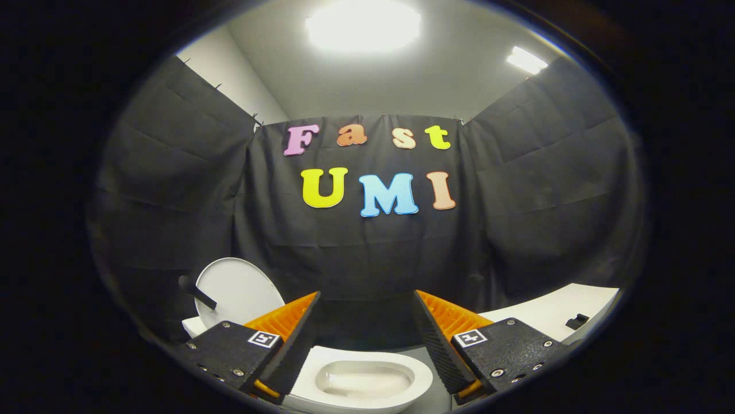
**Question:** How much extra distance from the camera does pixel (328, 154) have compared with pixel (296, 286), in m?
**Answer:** 0.248 m

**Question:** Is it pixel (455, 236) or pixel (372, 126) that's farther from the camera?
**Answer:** pixel (372, 126)

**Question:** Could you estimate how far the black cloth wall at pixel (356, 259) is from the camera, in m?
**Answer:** 1.046 m

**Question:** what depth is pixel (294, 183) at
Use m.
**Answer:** 1.147 m

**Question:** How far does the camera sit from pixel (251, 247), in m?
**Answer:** 1.006 m

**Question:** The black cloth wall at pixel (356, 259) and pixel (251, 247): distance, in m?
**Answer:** 0.680 m

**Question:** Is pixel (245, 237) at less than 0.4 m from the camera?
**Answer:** nope

